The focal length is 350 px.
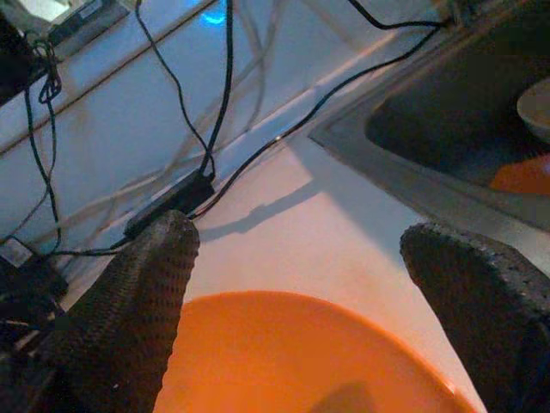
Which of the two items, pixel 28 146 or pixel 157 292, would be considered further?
pixel 28 146

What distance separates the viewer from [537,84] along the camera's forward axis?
430mm

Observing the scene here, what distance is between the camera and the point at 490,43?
0.419 meters

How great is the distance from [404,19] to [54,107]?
1.606 ft

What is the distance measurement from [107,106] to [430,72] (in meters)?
0.413

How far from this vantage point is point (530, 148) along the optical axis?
0.411 metres

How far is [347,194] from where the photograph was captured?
28.6 centimetres

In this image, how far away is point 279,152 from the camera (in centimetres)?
46.6

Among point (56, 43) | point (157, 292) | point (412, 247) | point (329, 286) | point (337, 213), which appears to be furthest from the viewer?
point (56, 43)

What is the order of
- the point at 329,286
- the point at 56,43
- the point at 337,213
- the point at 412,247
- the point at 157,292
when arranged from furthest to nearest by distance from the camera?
the point at 56,43
the point at 337,213
the point at 329,286
the point at 412,247
the point at 157,292

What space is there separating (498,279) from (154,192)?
0.501m

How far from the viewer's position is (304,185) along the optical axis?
347 millimetres

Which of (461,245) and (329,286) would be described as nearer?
(461,245)

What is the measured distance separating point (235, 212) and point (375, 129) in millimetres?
188

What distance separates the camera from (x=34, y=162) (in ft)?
1.544

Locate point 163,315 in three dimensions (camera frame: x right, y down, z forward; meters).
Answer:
(-0.025, 0.024, 0.078)

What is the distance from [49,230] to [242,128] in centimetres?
32.2

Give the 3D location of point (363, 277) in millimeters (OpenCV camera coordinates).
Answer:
(50, 40, 202)

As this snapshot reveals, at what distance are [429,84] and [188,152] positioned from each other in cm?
33.1

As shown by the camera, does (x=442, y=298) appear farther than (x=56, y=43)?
No

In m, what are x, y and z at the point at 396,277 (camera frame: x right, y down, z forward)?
(0.064, 0.037, 0.188)

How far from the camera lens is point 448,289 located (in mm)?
81

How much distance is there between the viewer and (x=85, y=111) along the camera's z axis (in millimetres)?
453
